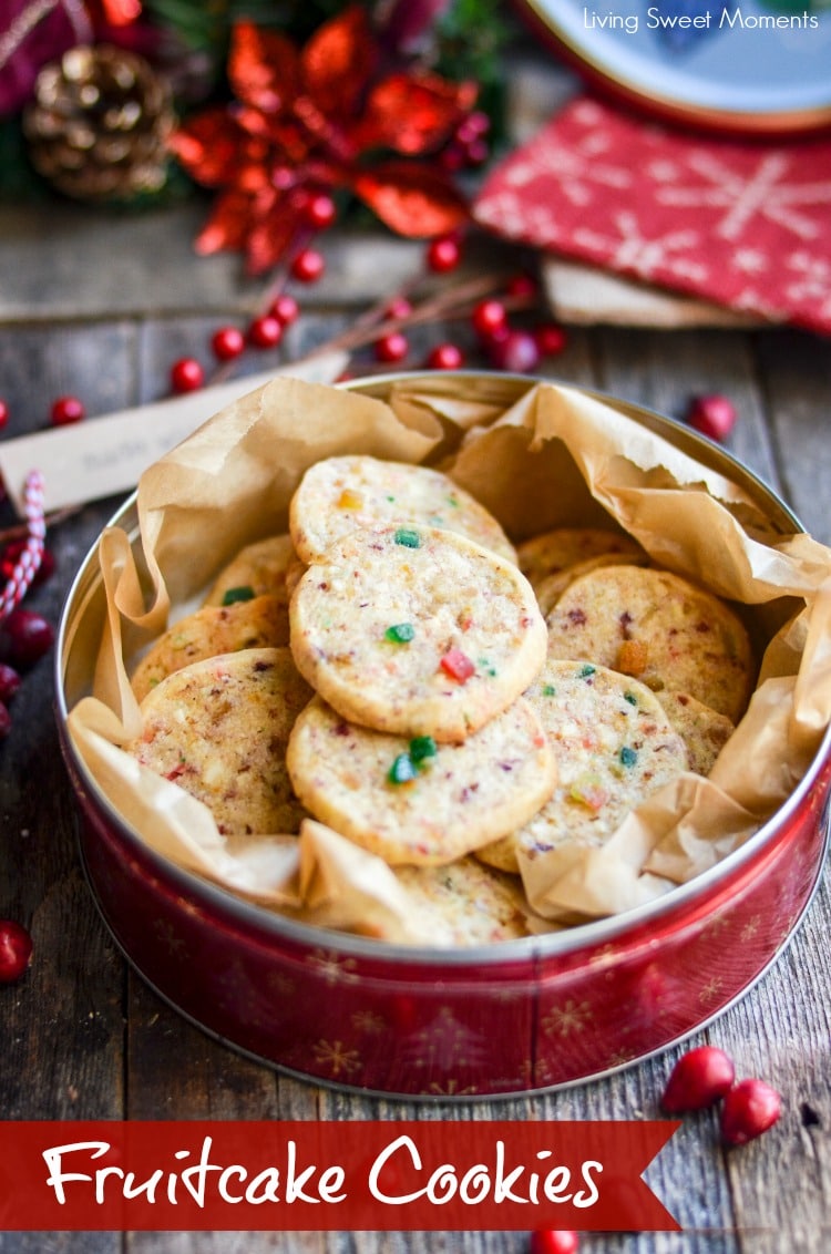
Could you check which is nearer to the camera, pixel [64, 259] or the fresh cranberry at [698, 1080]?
The fresh cranberry at [698, 1080]
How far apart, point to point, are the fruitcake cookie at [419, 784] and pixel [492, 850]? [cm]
2.3 cm
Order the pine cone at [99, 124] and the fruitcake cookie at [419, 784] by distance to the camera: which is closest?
The fruitcake cookie
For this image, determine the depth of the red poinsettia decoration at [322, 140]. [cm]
67.0 cm
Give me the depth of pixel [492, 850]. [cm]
44.5 cm
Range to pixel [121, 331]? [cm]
65.4 cm
